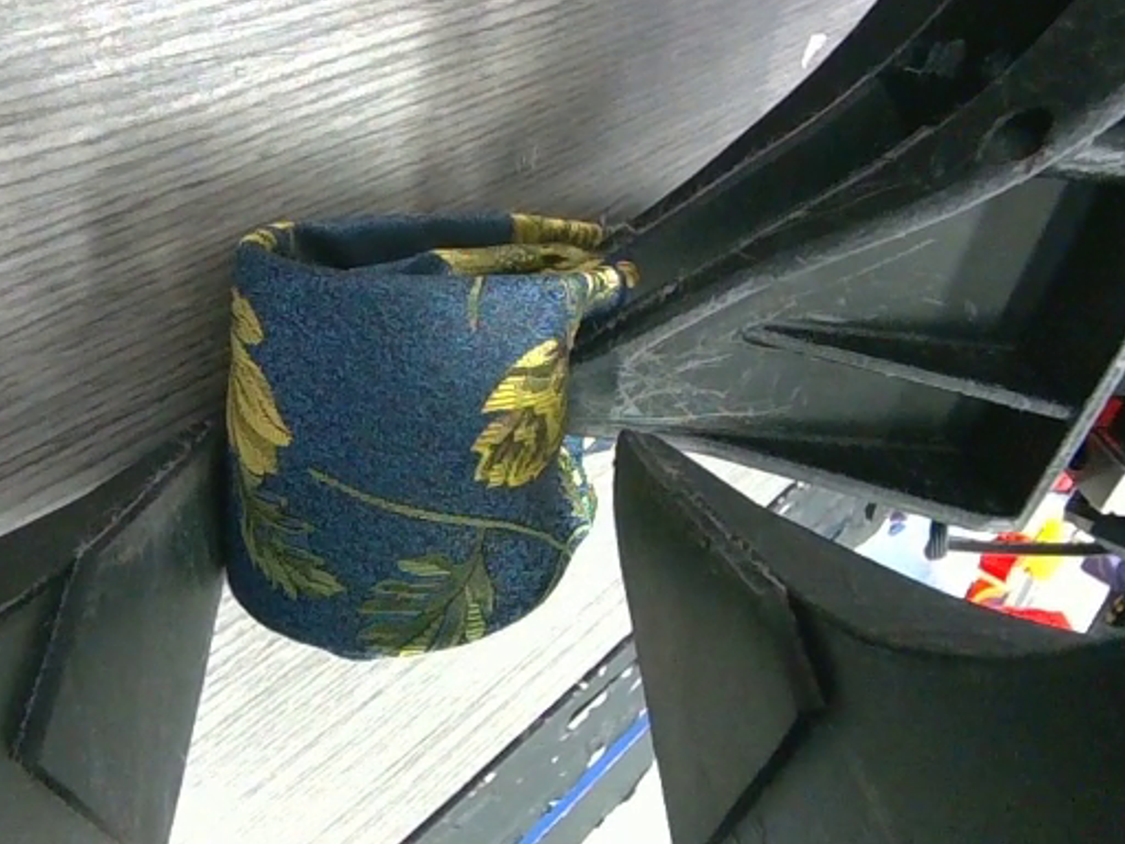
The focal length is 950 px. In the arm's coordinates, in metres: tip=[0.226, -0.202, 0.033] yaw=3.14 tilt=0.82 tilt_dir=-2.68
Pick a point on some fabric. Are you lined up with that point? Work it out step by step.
Fabric: at (411, 506)
Spot straight below the gripper: (418, 440)
Error right in the image ≈ -0.017 m
Error up in the image ≈ 0.008 m (measured parallel to the ground, though from here the point appears below the landing spot)
Image right, in the arm's axes = (cos(yaw), sin(yaw)) = (cos(3.14), sin(3.14)) = (-1.000, 0.002)
Image up, in the arm's axes = (-sin(yaw), cos(yaw)) = (-0.002, -1.000)
Move = error right * image right + error up * image up = -0.017 * (-1.000, 0.002) + 0.008 * (-0.002, -1.000) = (0.017, -0.008) m
Goal = tip + move = (0.226, -0.202) + (0.017, -0.008) = (0.243, -0.210) m
Length of the move = sqrt(0.017^2 + (-0.008)^2) = 0.019 m
Lined up (within 0.02 m)? 0.019 < 0.02, so yes
